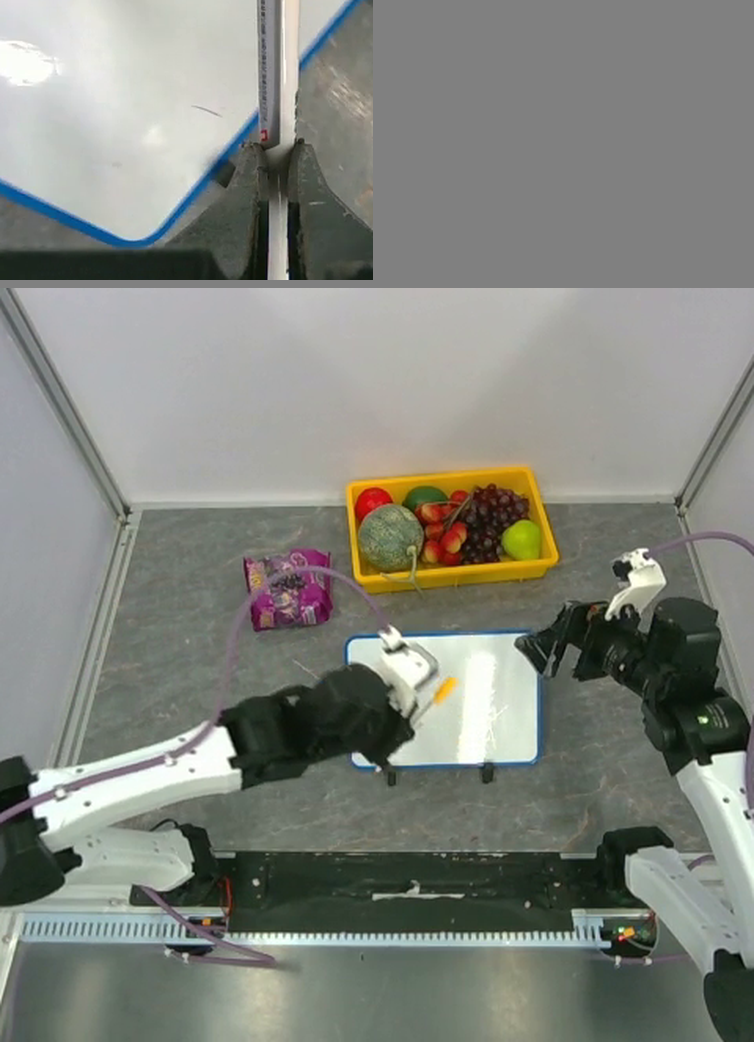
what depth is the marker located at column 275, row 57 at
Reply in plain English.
The distance between the camera and the marker located at column 275, row 57 comes out to 12 centimeters.

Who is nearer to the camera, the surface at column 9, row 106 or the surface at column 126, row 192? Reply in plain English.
Between the surface at column 9, row 106 and the surface at column 126, row 192, the one closer to the camera is the surface at column 9, row 106.

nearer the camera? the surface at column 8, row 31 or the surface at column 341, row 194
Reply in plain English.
Checking the surface at column 8, row 31 against the surface at column 341, row 194, the one with less depth is the surface at column 8, row 31.

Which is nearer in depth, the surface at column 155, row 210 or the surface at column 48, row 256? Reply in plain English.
Between the surface at column 48, row 256 and the surface at column 155, row 210, the nearer to the camera turns out to be the surface at column 48, row 256.

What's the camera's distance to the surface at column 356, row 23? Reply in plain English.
The surface at column 356, row 23 appears at a camera distance of 31 centimeters.

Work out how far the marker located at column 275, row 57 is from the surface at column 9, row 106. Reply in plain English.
Going straight from the marker located at column 275, row 57 to the surface at column 9, row 106 covers 15 centimeters.

